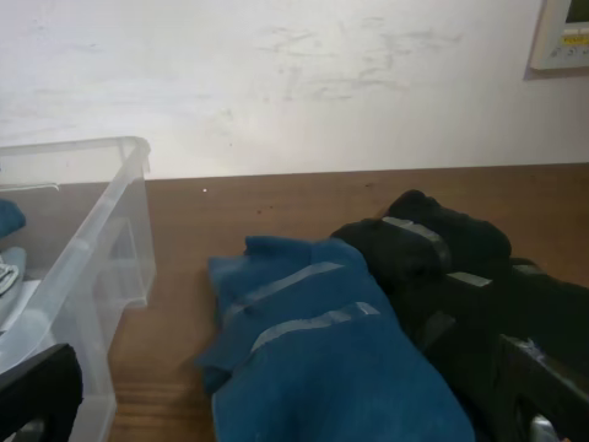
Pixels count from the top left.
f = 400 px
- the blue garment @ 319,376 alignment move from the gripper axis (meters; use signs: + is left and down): (-0.025, 0.083)
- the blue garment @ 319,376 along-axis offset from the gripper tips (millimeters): 77
